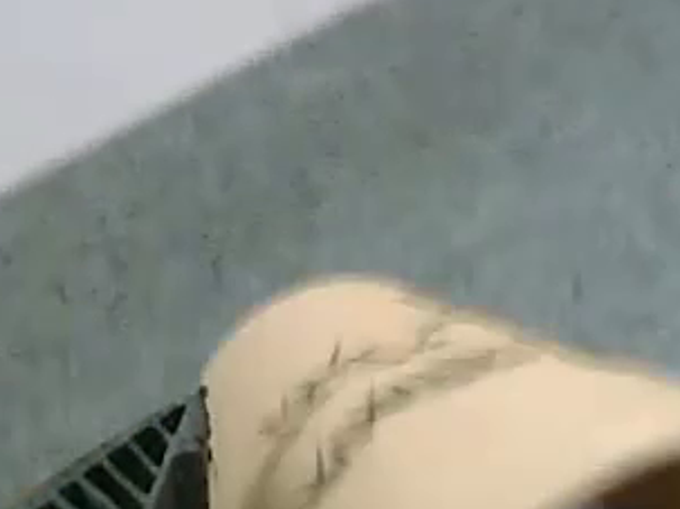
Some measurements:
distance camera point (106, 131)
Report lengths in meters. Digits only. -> 0.477
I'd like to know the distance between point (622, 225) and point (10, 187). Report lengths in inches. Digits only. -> 10.7
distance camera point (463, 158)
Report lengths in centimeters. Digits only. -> 47.5
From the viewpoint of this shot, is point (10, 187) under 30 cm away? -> no
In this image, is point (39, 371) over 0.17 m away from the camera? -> yes
